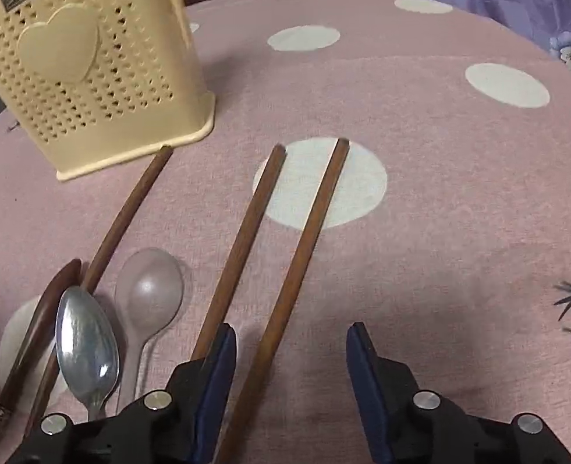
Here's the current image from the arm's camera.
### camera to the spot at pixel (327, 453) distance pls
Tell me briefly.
It's about 10.9 cm away.

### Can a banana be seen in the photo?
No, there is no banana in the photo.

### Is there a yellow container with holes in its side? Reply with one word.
Yes

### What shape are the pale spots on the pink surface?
The pale spots are round.

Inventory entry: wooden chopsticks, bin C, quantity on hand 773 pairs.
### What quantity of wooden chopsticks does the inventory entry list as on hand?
The entry lists 773 pairs on hand.

